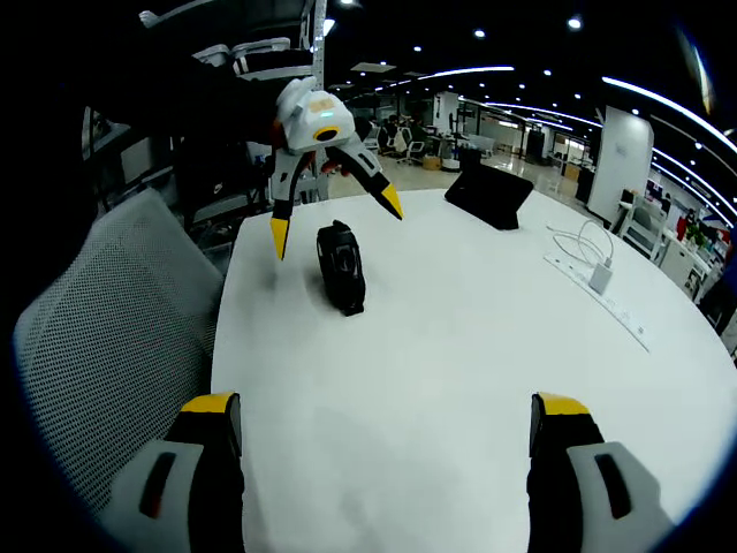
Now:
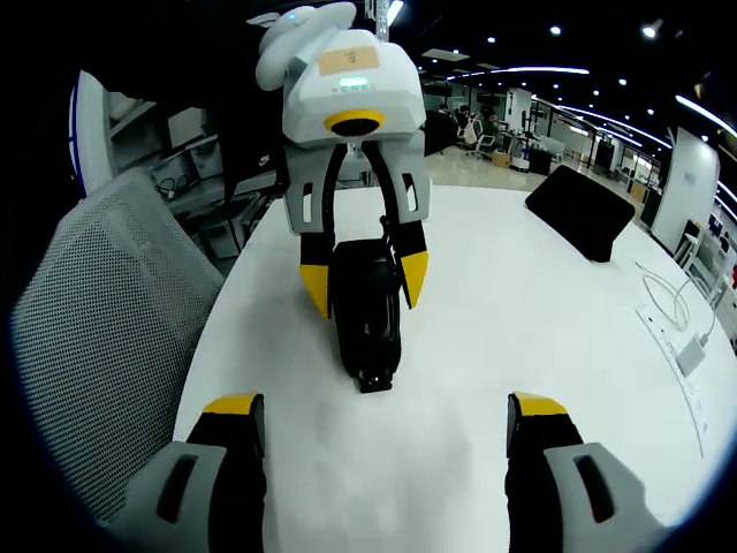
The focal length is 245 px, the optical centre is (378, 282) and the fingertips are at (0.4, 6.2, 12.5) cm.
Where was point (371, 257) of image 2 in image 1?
[339, 233]
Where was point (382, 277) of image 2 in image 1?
[348, 240]
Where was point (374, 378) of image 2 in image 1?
[352, 304]
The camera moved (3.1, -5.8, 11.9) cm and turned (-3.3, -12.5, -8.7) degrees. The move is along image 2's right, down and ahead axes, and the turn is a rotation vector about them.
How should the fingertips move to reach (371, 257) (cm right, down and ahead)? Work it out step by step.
In image 1: (339, 233)
Lens distortion: small
With the camera's turn undone = (339, 233) rotated by (3.3, 12.5, 8.7) degrees = (401, 217)
Parallax in y = 217 − 257 = -40 px
Pixels from centre = 217 − 282 = -65 px
Depth = (focal length × move down − pixels from centre × move ahead) / parallax = (245 × (-5.8) − (-65) × 11.9) / (-40) = (-1421 − (-773.5)) / (-40) = -647.5 / (-40) = 16.2 cm
Right of the camera = (x − centre x) × depth / focal length = (371 − 378) × 16.2 / 245 = -0.5 cm
Down from the camera = (y − centre y) × depth / focal length = (257 − 282) × 16.2 / 245 = -1.7 cm
Offset = (right, down, depth) − fingertips = (-0.5, -1.7, 16.2) − (0.4, 6.2, 12.5) = (-0.9, -7.9, 3.7) cm
If I closed now, would that point be between the fingertips? no
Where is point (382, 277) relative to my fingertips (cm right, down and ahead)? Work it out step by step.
In image 1: (348, 240)
Lens distortion: small
With the camera's turn undone = (348, 240) rotated by (3.3, 12.5, 8.7) degrees = (409, 225)
Parallax in y = 225 − 277 = -52 px
Pixels from centre = 225 − 282 = -57 px
Depth = (focal length × move down − pixels from centre × move ahead) / parallax = (245 × (-5.8) − (-57) × 11.9) / (-52) = (-1421 − (-678.3)) / (-52) = -742.7 / (-52) = 14.3 cm
Right of the camera = (x − centre x) × depth / focal length = (382 − 378) × 14.3 / 245 = 0.2 cm
Down from the camera = (y − centre y) × depth / focal length = (277 − 282) × 14.3 / 245 = -0.3 cm
Offset = (right, down, depth) − fingertips = (0.2, -0.3, 14.3) − (0.4, 6.2, 12.5) = (-0.2, -6.5, 1.8) cm
If I closed now, would that point be between the fingertips? no
